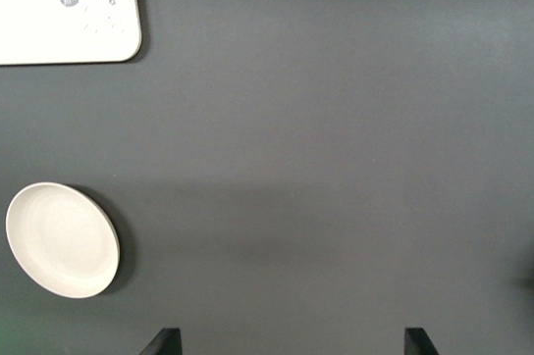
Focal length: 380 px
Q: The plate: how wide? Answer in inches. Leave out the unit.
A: 7.9
